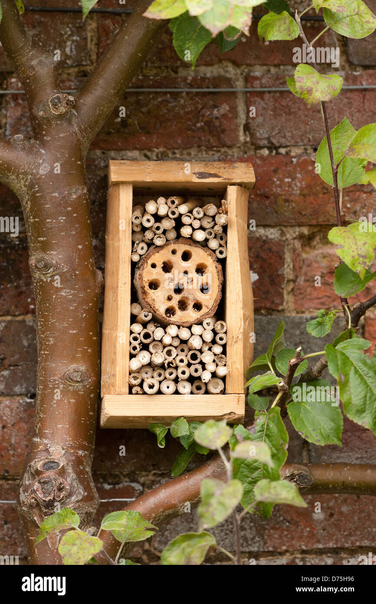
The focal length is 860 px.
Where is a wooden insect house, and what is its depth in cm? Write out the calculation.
Pixel: (176, 293)
Edge pixels: (168, 422), (182, 163)
Apparent span = √((182 − 168)² + (422 − 163)²) = 259 px
Actual span ≈ 24.0 cm
Distance from the camera = focal length × actual span ÷ apparent span = 860 × 24.0 ÷ 259 = 79.7 cm
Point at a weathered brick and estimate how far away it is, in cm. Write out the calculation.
Pixel: (173, 116)
Edge pixels: (100, 131), (236, 107)
Apparent span = √((236 − 100)² + (131 − 107)²) = 138 px
Actual span ≈ 14.4 cm
Distance from the camera = focal length × actual span ÷ apparent span = 860 × 14.4 ÷ 138 = 89.7 cm
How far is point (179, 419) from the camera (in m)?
0.786
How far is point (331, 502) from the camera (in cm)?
90.1
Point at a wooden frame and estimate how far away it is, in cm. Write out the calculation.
Pixel: (120, 292)
Edge pixels: (166, 422), (182, 163)
Apparent span = √((182 − 166)² + (422 − 163)²) = 259 px
Actual span ≈ 24.0 cm
Distance from the camera = focal length × actual span ÷ apparent span = 860 × 24.0 ÷ 259 = 79.7 cm
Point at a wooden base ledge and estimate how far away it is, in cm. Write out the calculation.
Pixel: (168, 409)
Edge pixels: (102, 411), (244, 405)
Apparent span = √((244 − 102)² + (411 − 405)²) = 142 px
Actual span ≈ 12.8 cm
Distance from the camera = focal length × actual span ÷ apparent span = 860 × 12.8 ÷ 142 = 77.5 cm
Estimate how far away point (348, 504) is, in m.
0.900
